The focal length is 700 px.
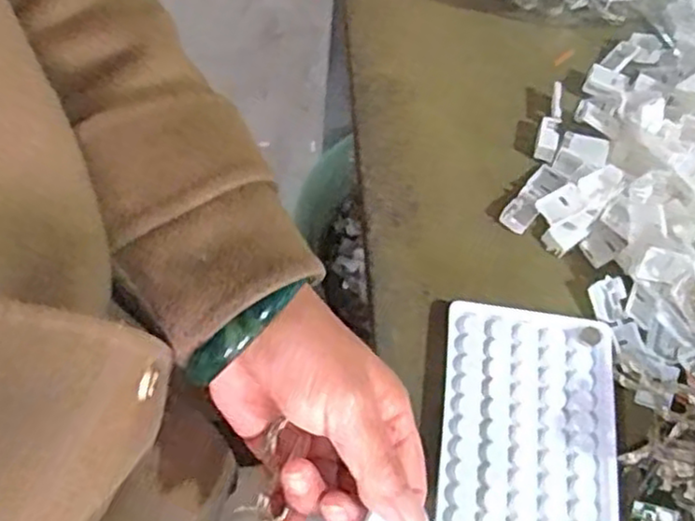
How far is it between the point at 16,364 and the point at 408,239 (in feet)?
0.810

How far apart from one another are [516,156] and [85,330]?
307mm

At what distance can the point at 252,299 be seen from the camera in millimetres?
286

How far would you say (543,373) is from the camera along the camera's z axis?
15.20 inches

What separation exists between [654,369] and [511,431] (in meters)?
0.097

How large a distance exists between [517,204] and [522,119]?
75 mm

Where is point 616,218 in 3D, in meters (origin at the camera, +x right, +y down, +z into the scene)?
(0.165, -0.026, 0.420)

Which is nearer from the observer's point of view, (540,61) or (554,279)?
(554,279)

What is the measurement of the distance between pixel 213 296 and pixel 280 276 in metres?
0.028

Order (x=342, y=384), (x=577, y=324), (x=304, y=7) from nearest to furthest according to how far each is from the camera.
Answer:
(x=342, y=384) → (x=577, y=324) → (x=304, y=7)

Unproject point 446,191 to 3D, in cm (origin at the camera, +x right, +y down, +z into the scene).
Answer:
(6.3, -4.4, 44.3)

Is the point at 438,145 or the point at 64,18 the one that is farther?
the point at 438,145

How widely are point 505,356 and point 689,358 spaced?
104 millimetres

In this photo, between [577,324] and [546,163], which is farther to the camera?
[546,163]

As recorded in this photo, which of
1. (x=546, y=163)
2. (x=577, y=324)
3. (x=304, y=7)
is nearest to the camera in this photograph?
(x=577, y=324)

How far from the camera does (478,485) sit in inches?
14.11

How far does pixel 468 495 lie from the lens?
14.01 inches

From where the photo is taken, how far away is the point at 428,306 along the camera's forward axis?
15.98 inches

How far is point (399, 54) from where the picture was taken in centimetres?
48.1

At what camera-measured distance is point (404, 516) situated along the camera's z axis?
286 millimetres

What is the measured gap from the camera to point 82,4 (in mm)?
306

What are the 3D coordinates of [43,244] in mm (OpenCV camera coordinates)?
(-114, -6, 273)

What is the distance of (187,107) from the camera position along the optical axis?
12.52 inches
